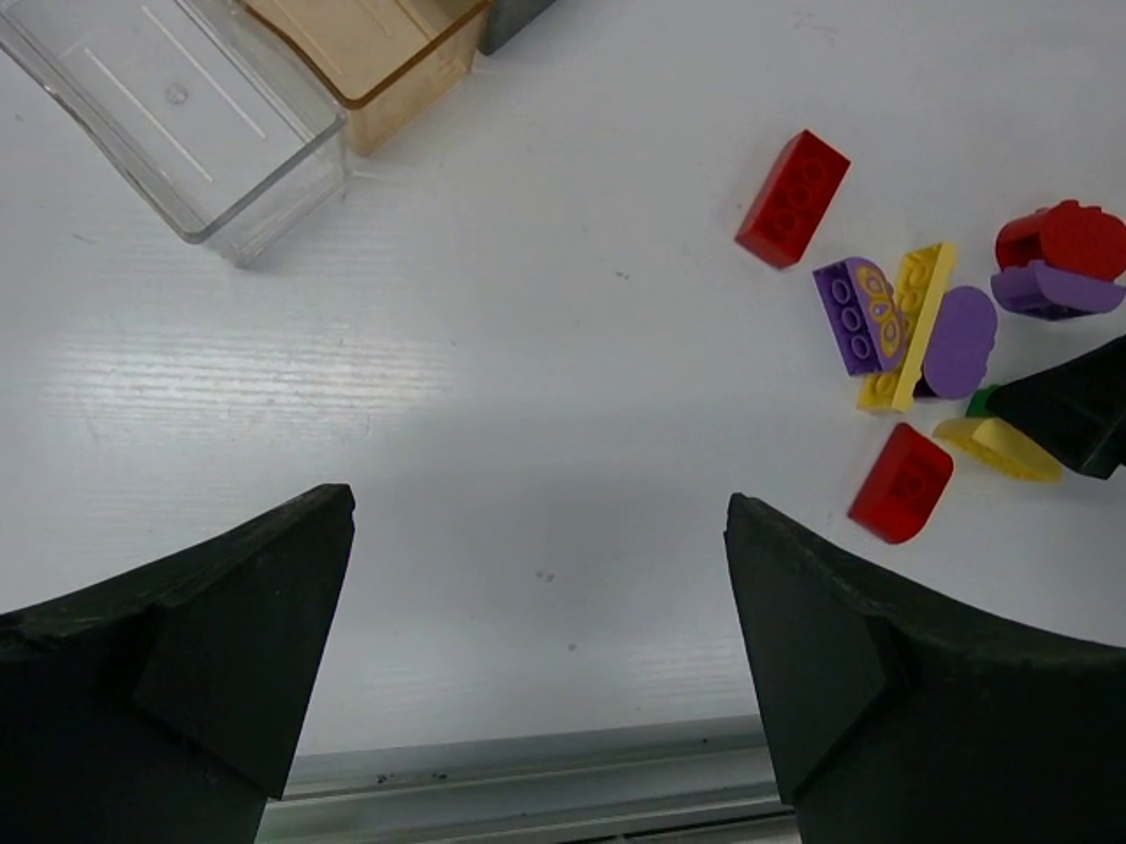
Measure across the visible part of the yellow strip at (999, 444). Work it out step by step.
Physical span ≈ 6.7 cm
Endpoints: (952, 420), (1059, 476)
Apparent span = √((1059 - 952)² + (476 - 420)²) = 121 px
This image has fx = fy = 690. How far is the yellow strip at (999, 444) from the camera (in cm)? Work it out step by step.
Distance from the camera = focal length × physical span / apparent span = 690 × 6.7 / 121 = 38.2 cm
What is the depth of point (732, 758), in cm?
38.5
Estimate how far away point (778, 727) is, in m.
0.112
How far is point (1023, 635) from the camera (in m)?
0.073
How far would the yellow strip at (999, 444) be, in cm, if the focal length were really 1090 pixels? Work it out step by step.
Distance from the camera = focal length × physical span / apparent span = 1090 × 6.7 / 121 = 60.4 cm
